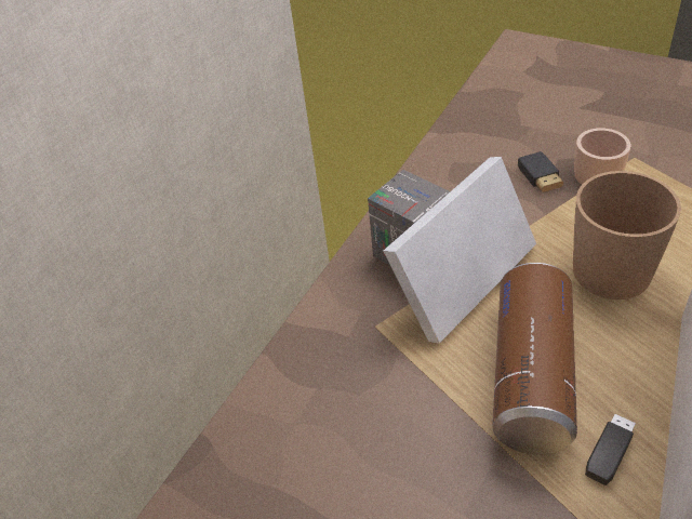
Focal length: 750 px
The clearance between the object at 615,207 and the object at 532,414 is 25 mm.
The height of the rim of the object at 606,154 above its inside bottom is 29 mm.
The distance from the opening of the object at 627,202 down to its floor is 71 mm.
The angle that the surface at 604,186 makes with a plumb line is 4 deg.
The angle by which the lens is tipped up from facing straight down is 45 deg.
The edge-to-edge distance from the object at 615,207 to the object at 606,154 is 66 mm.
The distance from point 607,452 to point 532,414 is 65 mm.
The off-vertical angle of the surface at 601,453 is 90 deg.
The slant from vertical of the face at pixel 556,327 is 63 deg.
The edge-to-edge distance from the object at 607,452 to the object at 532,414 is 15 mm.
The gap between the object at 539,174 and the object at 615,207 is 76 mm.
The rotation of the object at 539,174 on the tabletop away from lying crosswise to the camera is 72 deg.
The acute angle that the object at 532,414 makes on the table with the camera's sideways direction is 80 deg.
